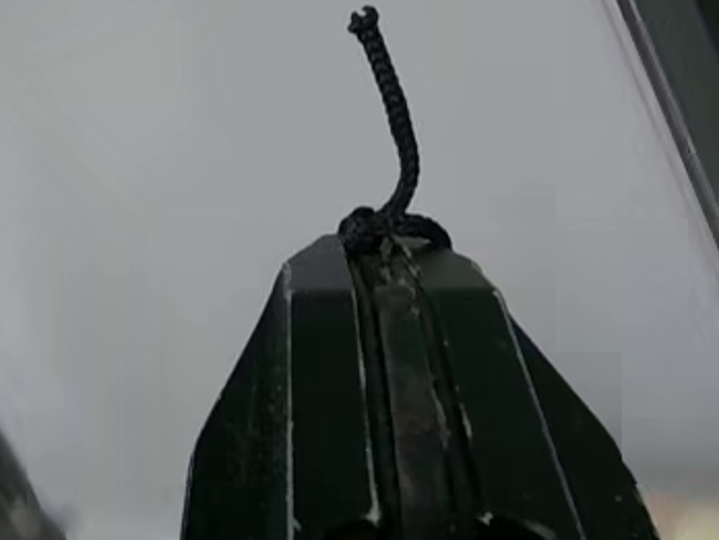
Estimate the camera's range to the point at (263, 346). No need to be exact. 3 inches
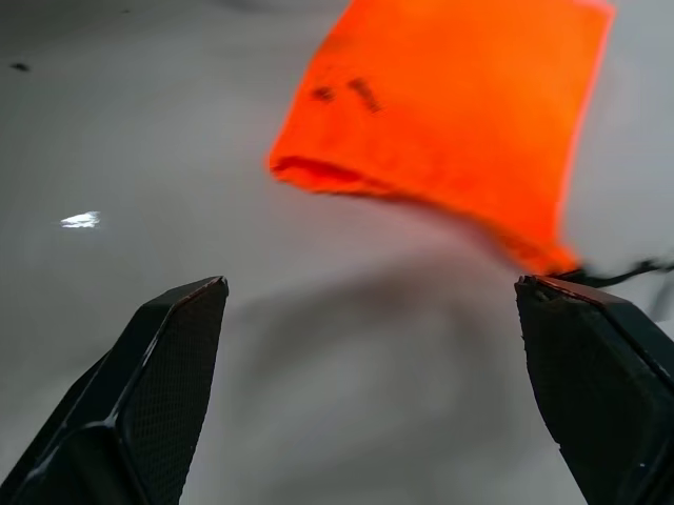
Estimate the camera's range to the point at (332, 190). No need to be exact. 7 inches
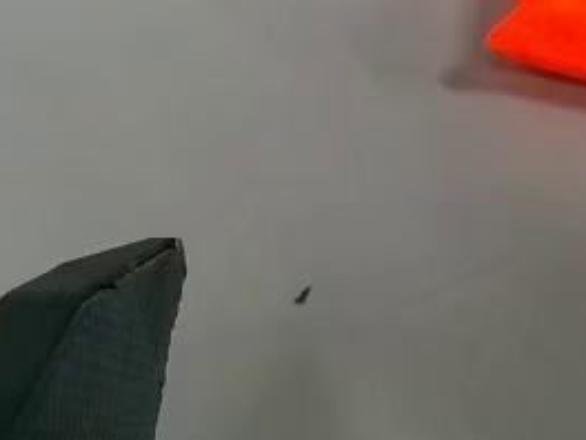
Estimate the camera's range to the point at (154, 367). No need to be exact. 4 inches
